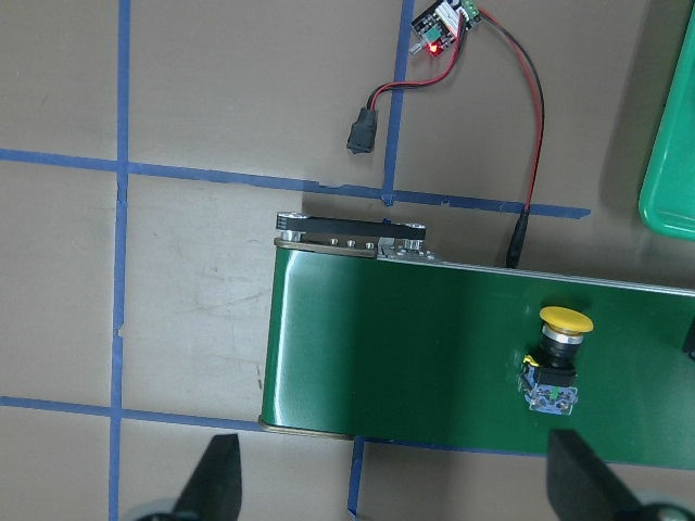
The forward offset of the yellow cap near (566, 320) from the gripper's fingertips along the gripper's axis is 8.9 in.
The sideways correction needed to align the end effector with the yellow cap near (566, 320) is 5.9 in to the right.
